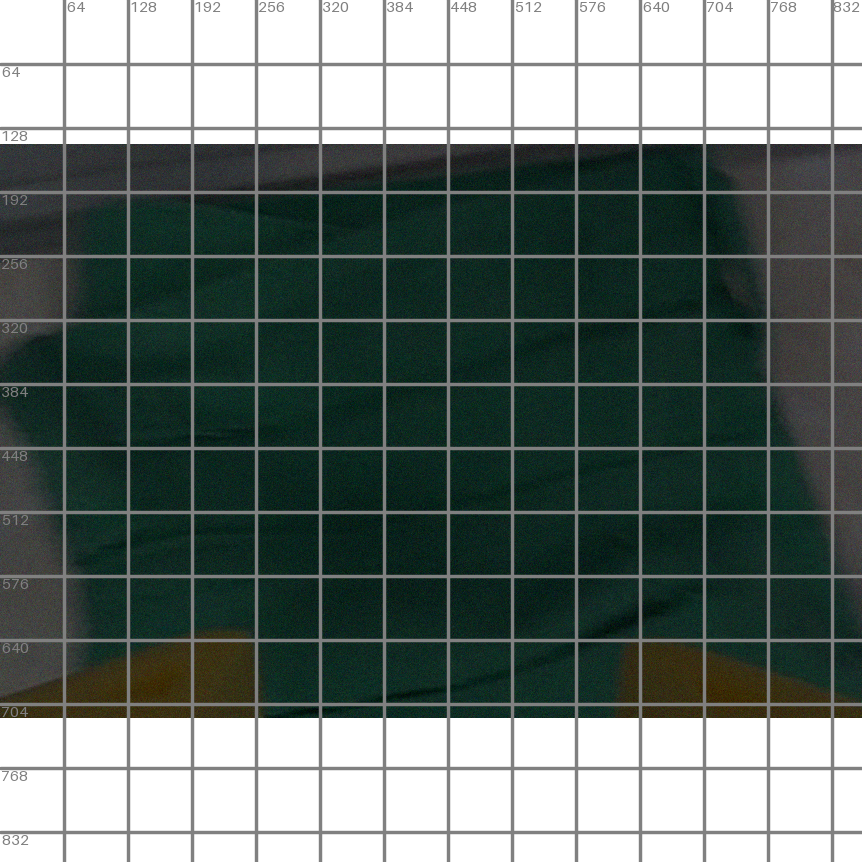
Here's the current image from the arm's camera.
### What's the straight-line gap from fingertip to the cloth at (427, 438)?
6.0 inches

